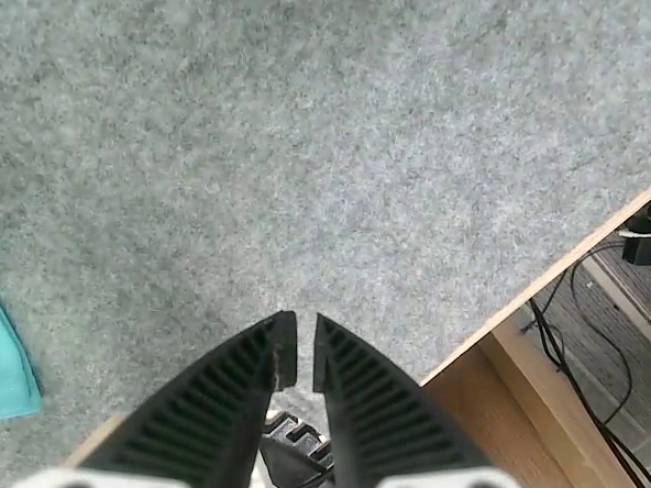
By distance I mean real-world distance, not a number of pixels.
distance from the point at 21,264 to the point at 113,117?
8.0 centimetres

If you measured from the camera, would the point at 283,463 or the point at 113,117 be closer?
the point at 113,117

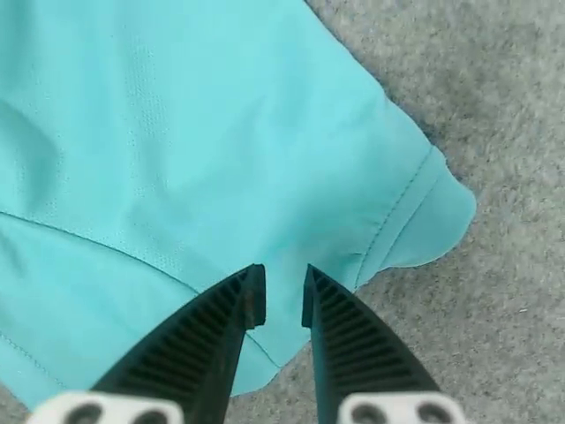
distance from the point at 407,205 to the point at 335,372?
10.1 centimetres

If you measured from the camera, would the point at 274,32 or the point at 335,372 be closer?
the point at 335,372

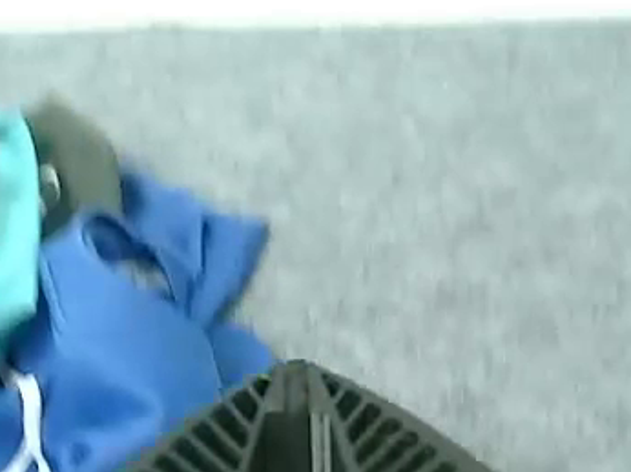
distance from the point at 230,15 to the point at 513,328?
27.2 centimetres

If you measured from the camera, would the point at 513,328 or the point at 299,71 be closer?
the point at 513,328

